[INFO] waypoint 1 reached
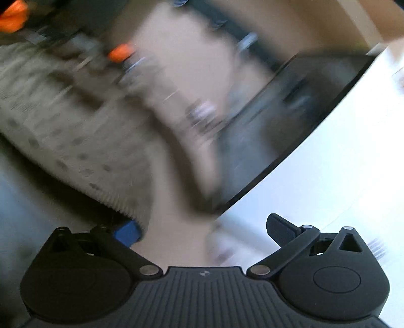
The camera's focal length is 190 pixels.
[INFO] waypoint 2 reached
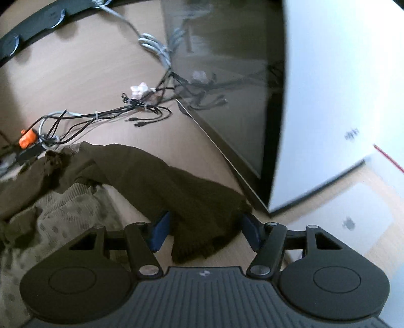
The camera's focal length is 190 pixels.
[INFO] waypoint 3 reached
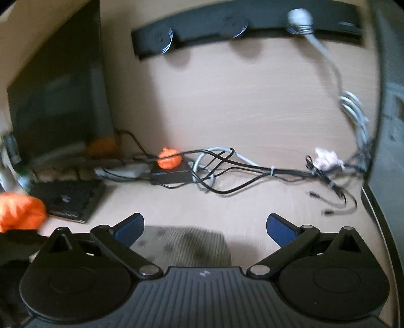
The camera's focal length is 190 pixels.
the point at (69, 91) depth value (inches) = 13.1
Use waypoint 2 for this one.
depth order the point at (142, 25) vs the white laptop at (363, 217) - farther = point at (142, 25)
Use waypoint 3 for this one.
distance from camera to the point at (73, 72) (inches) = 11.9
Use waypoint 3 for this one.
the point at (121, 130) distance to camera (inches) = 19.7
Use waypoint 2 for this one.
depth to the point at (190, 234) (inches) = 5.5
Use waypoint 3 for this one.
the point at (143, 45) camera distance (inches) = 13.2
